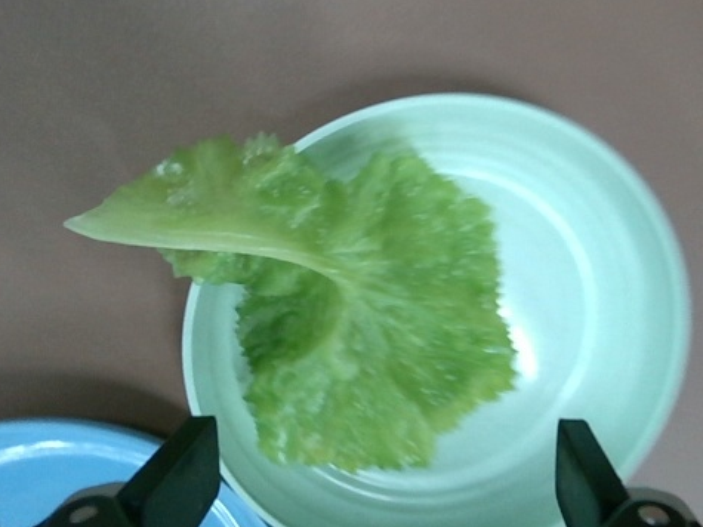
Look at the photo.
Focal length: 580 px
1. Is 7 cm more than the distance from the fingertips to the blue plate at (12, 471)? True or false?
False
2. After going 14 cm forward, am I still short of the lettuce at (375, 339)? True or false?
False
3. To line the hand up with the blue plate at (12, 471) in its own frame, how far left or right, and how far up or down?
Left: 15.1 cm; down: 3.6 cm
